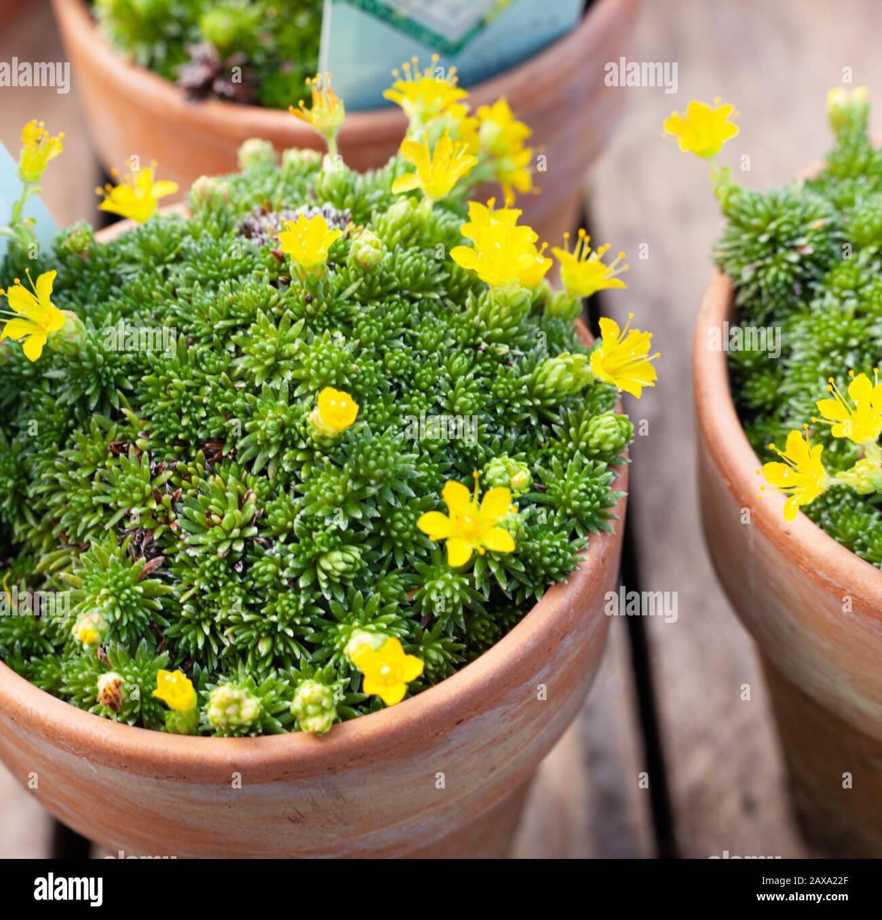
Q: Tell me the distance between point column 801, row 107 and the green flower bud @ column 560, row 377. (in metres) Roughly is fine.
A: Around 0.17 m.
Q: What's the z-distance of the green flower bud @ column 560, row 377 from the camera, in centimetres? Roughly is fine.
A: Roughly 25 cm from the viewpoint.
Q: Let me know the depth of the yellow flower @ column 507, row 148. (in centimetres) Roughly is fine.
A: 28 cm from the camera.
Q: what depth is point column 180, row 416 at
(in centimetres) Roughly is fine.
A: Roughly 25 cm.
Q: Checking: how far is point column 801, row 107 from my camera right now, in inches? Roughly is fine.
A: Approximately 16 in.
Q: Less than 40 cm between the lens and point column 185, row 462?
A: yes
